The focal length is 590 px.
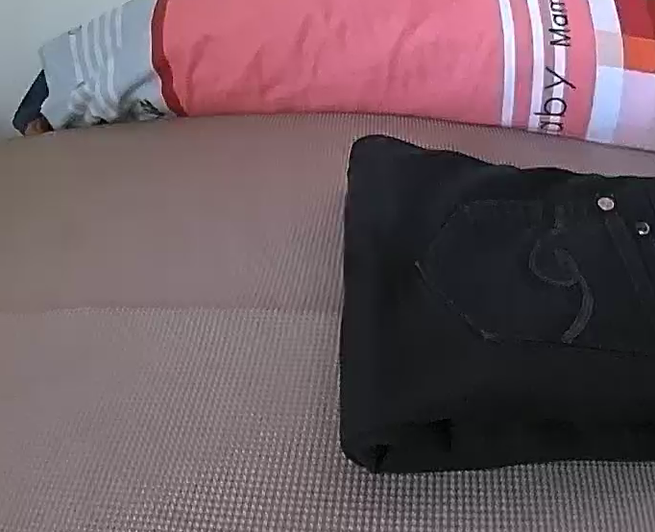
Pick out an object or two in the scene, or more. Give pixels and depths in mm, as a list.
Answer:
- taupe mattress [211,530]: 217 mm

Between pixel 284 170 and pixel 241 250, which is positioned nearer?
pixel 241 250

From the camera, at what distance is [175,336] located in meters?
0.307

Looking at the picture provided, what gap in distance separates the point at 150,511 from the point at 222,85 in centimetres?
39.0

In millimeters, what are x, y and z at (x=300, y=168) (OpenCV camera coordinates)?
(-20, -74, 443)

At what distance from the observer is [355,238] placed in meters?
0.316

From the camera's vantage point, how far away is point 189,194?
0.424 meters

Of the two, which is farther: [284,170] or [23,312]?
[284,170]

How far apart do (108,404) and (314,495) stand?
11.6 cm

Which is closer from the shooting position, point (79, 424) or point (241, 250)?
point (79, 424)

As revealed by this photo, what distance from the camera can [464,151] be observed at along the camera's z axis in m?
0.463

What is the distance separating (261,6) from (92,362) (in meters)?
0.340

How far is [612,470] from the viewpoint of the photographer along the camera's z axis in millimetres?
232

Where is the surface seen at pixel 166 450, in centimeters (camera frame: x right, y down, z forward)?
(-7.3, 8.2, 25.0)

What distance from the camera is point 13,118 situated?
0.638 m

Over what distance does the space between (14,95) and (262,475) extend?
598 millimetres

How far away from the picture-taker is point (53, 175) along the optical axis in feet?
1.560

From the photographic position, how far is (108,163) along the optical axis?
0.479 meters
